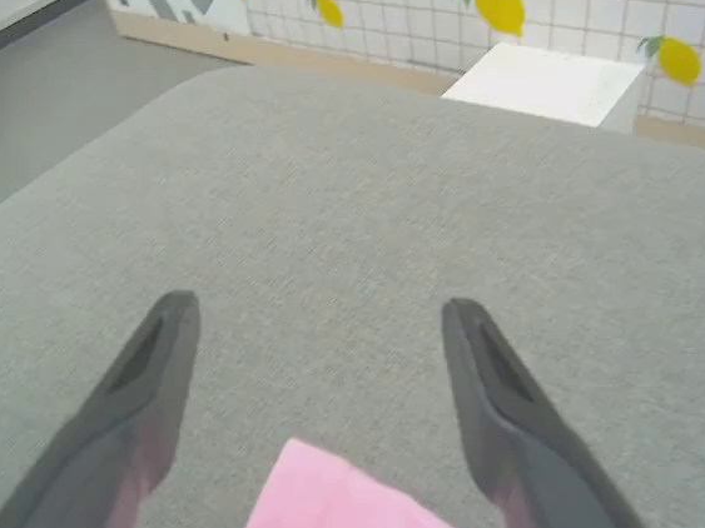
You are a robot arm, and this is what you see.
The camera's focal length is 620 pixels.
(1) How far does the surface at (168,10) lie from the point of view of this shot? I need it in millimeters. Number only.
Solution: 1347
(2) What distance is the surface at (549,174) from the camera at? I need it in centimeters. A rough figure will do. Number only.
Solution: 37
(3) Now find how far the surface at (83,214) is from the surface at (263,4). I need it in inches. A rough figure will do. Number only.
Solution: 34
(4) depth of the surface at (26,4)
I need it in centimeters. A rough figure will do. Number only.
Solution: 168
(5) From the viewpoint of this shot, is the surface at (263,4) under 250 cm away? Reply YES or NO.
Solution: YES
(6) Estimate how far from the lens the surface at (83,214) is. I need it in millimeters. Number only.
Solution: 430
